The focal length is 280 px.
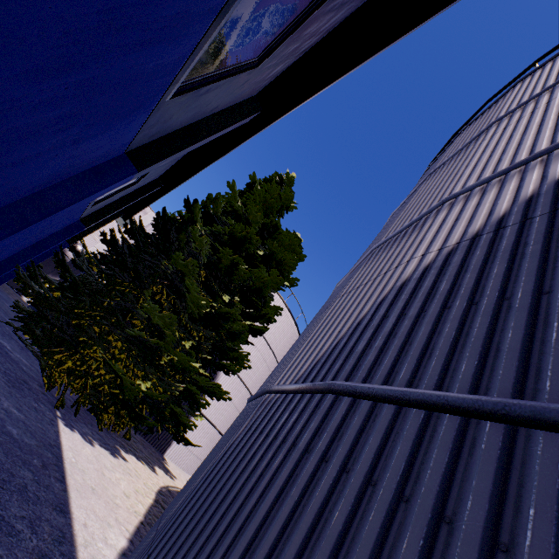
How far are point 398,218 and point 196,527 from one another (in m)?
5.45

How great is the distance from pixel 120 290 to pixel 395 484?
401 inches

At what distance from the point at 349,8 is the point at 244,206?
9.23 m

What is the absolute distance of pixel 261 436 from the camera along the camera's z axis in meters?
2.58

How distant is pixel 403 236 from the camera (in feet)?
13.6

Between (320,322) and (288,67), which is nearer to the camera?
(320,322)

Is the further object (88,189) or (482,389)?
(88,189)

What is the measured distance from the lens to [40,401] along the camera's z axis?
23.8 feet

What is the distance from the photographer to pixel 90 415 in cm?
1010

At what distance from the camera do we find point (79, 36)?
2.33 meters

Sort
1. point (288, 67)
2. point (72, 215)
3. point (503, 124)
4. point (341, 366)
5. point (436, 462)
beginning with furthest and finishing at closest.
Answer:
point (72, 215) → point (288, 67) → point (503, 124) → point (341, 366) → point (436, 462)

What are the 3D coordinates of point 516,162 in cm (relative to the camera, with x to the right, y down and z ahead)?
(264, -130, 311)

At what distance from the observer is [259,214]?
38.7ft

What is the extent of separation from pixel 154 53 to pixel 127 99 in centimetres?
105

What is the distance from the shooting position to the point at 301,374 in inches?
119

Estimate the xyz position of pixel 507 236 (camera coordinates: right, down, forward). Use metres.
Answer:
(1.82, -0.34, 2.23)

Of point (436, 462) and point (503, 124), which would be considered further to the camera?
point (503, 124)

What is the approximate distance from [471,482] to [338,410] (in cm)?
93

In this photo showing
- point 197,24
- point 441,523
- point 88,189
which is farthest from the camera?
point 88,189

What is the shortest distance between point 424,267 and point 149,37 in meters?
3.68

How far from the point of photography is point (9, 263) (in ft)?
41.6

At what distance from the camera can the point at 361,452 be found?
5.15 ft

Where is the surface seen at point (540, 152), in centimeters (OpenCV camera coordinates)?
(274, -133, 293)
